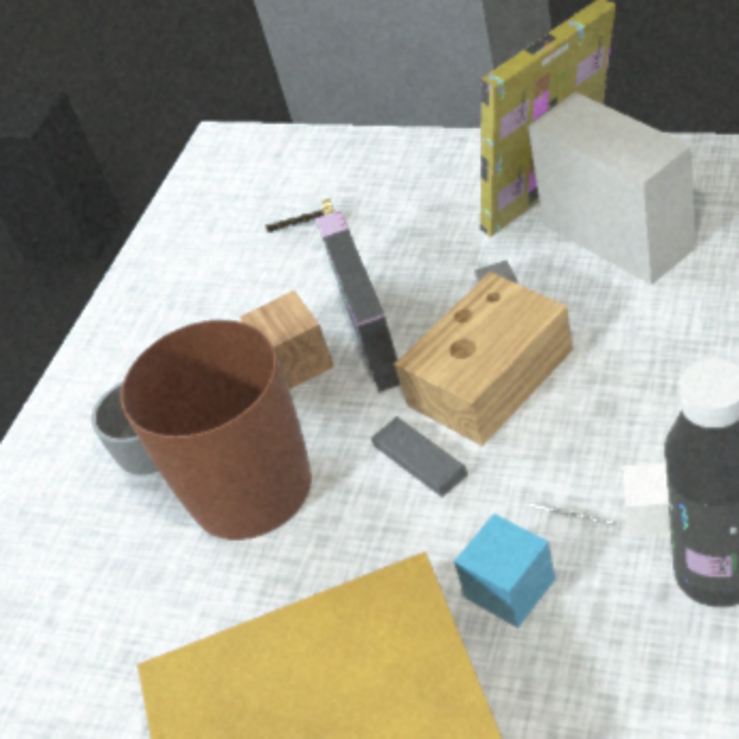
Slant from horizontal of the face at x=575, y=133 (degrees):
1
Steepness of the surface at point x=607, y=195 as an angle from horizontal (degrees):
90
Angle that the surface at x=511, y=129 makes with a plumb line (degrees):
13
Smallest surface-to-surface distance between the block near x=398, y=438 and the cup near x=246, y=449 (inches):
1.5
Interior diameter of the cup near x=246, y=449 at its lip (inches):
3.4
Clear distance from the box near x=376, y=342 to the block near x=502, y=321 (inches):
0.5
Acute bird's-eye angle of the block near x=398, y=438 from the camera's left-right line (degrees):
49
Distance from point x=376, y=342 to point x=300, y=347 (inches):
2.3
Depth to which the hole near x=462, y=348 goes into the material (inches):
0.4
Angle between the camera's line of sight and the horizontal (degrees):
45
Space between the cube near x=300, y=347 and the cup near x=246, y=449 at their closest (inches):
1.3
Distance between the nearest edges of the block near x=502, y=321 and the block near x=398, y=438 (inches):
0.6
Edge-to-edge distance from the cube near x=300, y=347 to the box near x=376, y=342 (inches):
0.8
